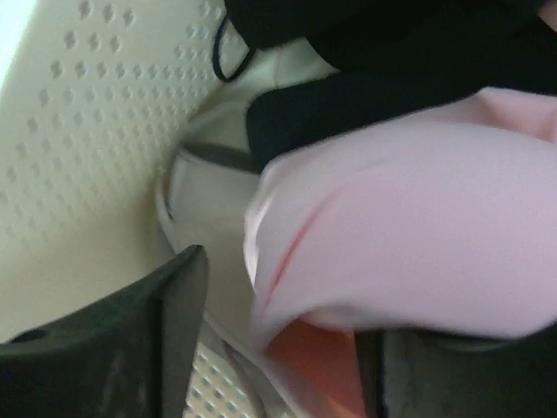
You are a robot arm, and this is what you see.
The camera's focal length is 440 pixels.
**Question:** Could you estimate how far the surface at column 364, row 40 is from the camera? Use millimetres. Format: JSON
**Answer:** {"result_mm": 176}

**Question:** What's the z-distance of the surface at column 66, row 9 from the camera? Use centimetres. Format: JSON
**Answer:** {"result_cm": 11.8}

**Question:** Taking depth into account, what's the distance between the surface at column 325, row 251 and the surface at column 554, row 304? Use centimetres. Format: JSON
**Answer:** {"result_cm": 5.2}

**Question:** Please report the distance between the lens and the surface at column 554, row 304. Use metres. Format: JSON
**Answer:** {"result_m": 0.089}

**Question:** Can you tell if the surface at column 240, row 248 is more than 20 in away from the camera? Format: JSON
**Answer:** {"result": false}

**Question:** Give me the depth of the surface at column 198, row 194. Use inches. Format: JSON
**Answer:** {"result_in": 8.7}

